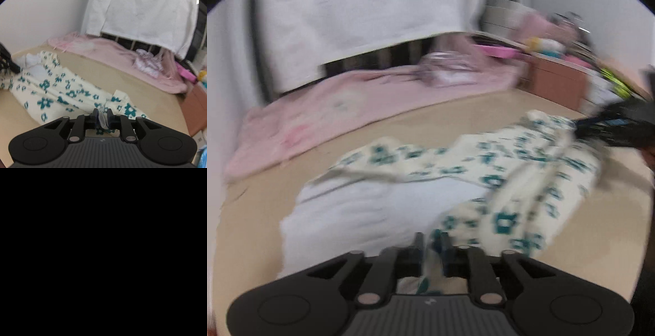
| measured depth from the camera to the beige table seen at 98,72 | 38.3cm |
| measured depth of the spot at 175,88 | 39.5cm |
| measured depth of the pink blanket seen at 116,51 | 59.9cm |
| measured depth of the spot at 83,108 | 17.7cm |
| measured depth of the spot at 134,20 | 50.8cm |
